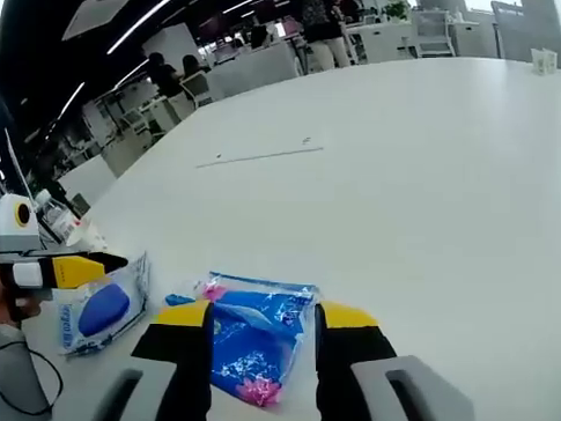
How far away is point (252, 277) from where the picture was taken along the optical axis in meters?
0.242

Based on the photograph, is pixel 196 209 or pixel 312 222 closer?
pixel 312 222

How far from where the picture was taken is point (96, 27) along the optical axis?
2025 mm

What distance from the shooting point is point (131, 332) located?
0.225 metres

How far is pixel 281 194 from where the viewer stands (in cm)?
32.9

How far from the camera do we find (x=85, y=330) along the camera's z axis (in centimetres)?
22.8

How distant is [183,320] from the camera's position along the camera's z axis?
8.0 cm

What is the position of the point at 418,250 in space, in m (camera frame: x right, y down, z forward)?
(0.126, 0.038, 0.197)

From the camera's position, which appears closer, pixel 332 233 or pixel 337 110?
pixel 332 233

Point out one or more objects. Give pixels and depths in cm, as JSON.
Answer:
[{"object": "packet", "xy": [251, 339], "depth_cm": 17.0}, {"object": "bag", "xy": [102, 316], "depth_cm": 24.2}]

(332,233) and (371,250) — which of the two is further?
(332,233)

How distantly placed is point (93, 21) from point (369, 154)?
389.0 cm

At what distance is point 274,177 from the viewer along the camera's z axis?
368 millimetres

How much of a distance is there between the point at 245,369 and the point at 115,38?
17.227ft

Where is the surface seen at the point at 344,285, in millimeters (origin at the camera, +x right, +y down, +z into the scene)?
(56, 65, 202)

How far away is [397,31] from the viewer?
199.3 cm

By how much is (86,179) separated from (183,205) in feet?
6.435

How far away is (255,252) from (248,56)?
1036mm
